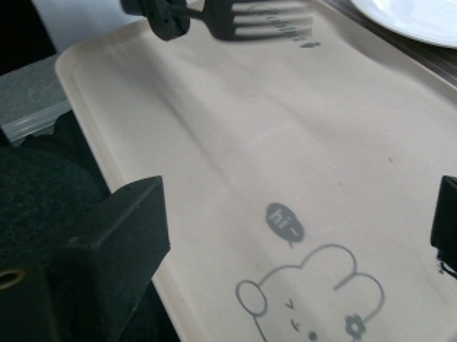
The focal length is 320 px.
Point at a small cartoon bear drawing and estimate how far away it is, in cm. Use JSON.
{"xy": [312, 303], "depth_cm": 17.9}
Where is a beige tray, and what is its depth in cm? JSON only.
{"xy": [324, 129], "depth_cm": 25.0}
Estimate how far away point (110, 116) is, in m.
0.264
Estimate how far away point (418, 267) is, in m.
0.189
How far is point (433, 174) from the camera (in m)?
0.224
